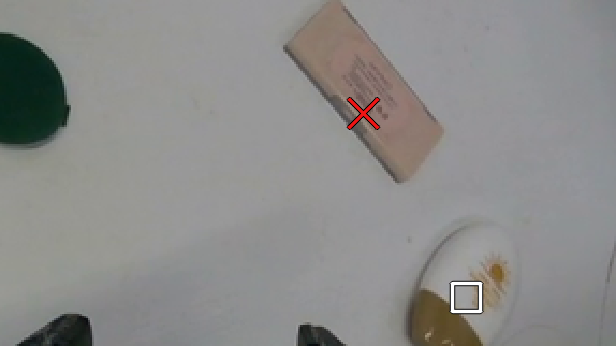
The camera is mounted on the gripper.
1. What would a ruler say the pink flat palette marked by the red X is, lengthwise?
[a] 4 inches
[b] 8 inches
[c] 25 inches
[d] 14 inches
a
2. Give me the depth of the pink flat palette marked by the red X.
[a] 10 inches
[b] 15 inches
b
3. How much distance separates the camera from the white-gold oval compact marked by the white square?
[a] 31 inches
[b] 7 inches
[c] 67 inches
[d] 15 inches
d
